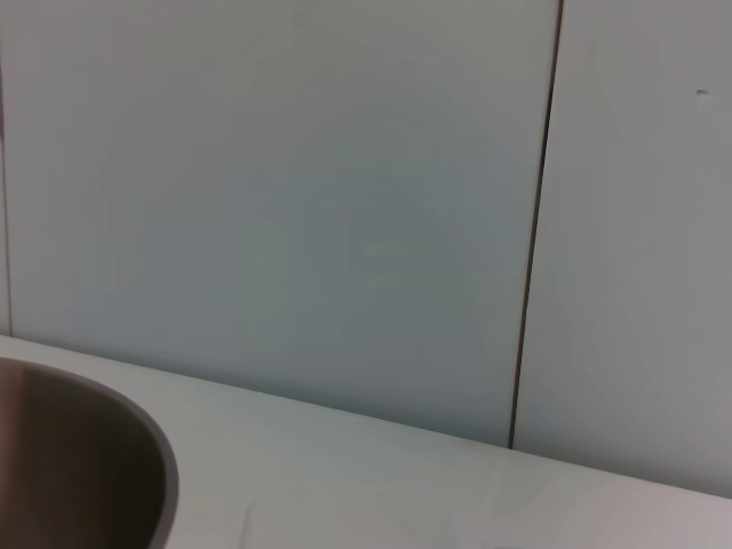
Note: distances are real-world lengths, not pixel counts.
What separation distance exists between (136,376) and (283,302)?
12.2 cm

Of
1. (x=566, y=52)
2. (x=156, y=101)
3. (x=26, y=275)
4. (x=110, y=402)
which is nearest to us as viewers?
(x=110, y=402)

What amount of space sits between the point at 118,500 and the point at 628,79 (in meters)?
0.303

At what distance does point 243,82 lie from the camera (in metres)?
0.440

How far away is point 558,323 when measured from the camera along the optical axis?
0.389 meters

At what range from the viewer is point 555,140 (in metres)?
0.373

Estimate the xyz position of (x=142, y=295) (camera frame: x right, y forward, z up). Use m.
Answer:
(-0.166, 0.500, -0.014)

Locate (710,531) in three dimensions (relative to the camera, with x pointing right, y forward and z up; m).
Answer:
(0.161, 0.335, -0.122)

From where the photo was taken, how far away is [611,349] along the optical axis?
38.1cm

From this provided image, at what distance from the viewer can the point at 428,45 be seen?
15.40 inches

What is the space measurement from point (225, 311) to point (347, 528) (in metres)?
0.203

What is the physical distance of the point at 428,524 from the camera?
12.77 inches

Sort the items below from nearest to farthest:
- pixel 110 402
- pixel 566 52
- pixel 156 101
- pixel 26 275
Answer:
pixel 110 402
pixel 566 52
pixel 156 101
pixel 26 275

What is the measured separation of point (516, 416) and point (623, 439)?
2.33 inches

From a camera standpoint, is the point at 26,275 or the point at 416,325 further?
the point at 26,275

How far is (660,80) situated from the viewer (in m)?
0.349

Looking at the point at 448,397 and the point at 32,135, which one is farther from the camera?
the point at 32,135

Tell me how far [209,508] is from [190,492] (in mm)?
18

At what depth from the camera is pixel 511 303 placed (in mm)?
398

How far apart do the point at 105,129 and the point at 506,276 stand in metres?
0.295

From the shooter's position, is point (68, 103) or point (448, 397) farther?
point (68, 103)

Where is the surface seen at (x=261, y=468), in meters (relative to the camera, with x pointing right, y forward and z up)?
(-0.059, 0.367, -0.102)

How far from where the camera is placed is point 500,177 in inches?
15.29
